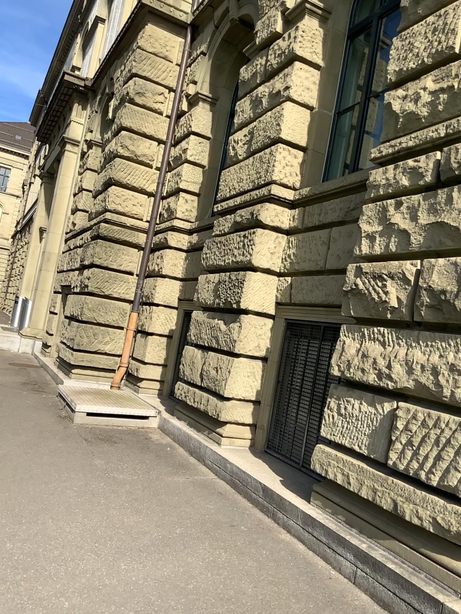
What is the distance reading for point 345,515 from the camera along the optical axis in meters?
3.79

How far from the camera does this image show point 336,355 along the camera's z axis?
4.20 m

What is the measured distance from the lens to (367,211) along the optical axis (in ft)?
13.8

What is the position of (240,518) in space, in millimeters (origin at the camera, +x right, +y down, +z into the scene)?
(86, 1795, 4211)

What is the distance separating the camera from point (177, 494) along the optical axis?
4.47m

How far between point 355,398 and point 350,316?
67 cm

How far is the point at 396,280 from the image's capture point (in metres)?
3.79

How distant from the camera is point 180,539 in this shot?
363cm

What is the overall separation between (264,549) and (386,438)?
3.94 feet

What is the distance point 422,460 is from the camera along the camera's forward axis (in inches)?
127

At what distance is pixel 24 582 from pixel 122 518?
1.07 m

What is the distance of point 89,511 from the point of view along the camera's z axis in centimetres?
380

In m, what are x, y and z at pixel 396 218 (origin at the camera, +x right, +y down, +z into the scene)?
(1.28, -0.63, 3.94)

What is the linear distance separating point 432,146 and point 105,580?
3614 millimetres

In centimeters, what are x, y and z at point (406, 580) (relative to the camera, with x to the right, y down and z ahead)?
(107, 170, 311)

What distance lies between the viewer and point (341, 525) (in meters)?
3.76

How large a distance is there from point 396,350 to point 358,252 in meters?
0.95
